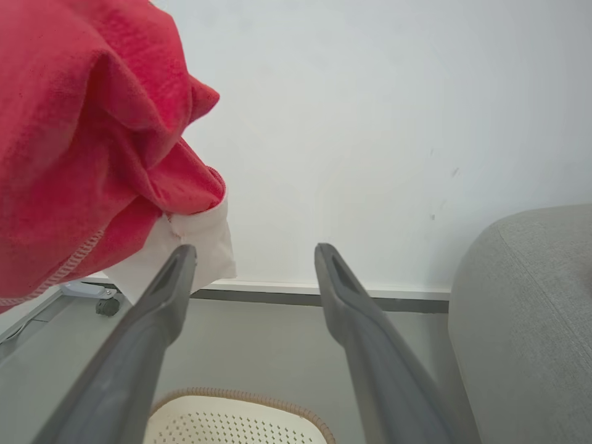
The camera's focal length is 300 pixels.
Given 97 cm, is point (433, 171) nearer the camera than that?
yes
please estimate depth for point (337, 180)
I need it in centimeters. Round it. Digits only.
63
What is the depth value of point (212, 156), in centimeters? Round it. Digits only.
67
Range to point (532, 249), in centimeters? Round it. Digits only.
38
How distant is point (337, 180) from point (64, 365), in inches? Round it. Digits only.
33
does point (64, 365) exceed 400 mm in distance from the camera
yes
